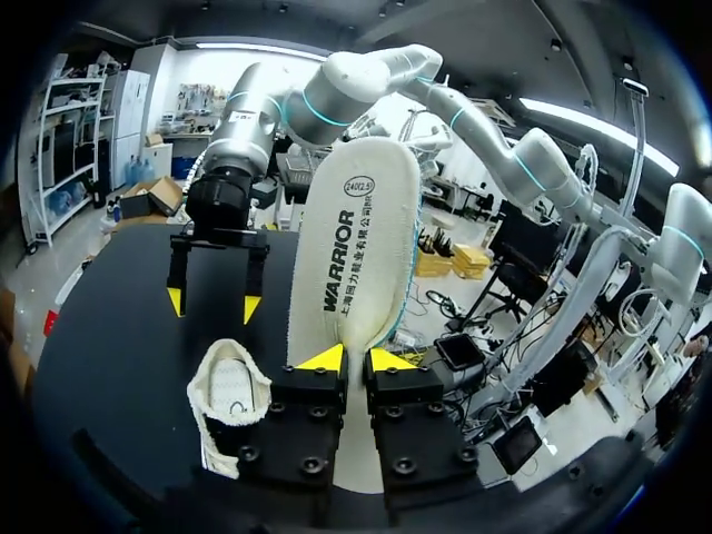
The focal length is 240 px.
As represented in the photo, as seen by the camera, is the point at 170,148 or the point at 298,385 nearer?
the point at 298,385

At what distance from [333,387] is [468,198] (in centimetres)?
646.6

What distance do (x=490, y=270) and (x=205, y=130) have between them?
5.41 meters

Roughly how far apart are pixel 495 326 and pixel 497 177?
6.082 feet

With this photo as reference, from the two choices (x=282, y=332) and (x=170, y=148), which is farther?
(x=170, y=148)

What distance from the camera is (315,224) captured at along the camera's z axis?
5.18 inches

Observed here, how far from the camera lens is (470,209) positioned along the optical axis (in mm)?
5673

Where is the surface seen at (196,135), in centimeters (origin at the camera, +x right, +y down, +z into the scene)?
(-286.4, -223.8, 297.9)

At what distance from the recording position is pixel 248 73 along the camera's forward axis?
0.27 m

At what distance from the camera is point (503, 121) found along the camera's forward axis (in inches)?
143.07

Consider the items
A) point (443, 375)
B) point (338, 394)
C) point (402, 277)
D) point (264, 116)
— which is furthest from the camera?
point (443, 375)

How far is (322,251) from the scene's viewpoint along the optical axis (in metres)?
0.13

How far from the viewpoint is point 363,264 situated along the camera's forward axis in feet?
0.39

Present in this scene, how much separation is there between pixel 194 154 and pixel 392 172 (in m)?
4.66

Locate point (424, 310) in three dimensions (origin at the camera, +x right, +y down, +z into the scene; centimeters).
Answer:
(54.1, 40.4, 184.6)

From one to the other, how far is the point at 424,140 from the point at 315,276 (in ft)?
4.61

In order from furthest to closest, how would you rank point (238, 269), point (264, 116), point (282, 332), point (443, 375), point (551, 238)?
1. point (551, 238)
2. point (443, 375)
3. point (238, 269)
4. point (282, 332)
5. point (264, 116)

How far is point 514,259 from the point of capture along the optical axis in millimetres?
1308

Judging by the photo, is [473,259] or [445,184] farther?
[445,184]

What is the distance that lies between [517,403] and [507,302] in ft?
4.88

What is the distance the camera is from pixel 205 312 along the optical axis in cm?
34.7

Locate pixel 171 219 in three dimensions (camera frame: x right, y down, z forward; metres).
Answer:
(-0.986, -0.222, 0.943)

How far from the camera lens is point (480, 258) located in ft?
8.63
